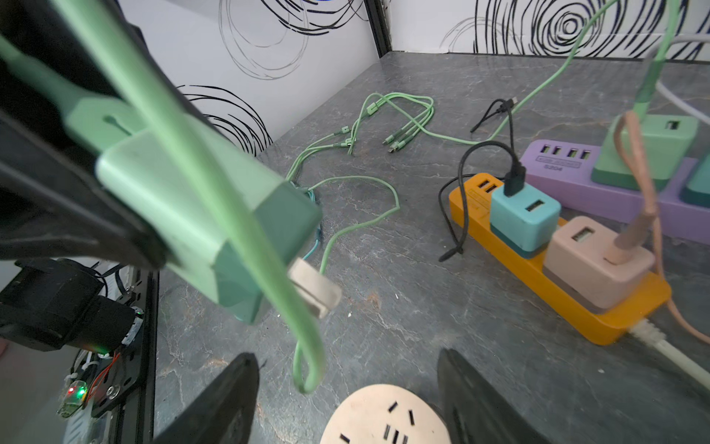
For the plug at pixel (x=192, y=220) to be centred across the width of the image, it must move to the right.
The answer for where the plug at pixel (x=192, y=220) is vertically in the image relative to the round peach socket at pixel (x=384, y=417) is up.
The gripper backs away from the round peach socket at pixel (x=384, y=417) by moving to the left.
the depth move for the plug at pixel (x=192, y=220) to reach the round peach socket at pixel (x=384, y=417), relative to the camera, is farther
